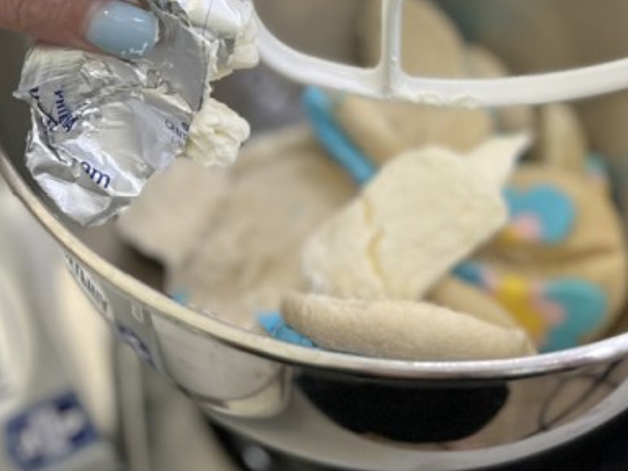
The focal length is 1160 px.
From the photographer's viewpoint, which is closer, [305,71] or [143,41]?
[143,41]

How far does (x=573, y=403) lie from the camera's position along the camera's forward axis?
29cm

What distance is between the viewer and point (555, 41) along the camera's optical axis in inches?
19.4

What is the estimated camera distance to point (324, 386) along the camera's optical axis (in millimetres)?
278

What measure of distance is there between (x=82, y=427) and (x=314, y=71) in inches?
7.8

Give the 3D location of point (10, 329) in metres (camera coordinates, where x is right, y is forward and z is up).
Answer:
(-0.12, 0.49, -0.04)

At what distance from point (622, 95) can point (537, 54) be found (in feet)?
0.17

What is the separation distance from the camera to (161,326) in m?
0.28

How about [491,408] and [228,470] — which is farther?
[228,470]

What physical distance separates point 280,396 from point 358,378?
34mm

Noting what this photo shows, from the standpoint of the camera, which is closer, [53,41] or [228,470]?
[53,41]

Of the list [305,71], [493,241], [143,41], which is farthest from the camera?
[493,241]

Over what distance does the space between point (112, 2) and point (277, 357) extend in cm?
9

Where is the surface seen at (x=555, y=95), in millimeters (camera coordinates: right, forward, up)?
(71, 336, 41)

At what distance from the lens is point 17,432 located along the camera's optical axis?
460 millimetres

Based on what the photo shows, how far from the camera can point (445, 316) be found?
0.98ft

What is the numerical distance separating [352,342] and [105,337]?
0.77 feet

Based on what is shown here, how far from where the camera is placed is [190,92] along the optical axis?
285 mm

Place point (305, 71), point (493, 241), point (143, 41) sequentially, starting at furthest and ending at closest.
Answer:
point (493, 241)
point (305, 71)
point (143, 41)

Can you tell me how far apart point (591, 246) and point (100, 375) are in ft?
0.70

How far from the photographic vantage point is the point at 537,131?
1.61ft

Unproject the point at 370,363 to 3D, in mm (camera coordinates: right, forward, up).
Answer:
(13, 256, -28)

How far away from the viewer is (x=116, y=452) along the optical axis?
1.53 feet
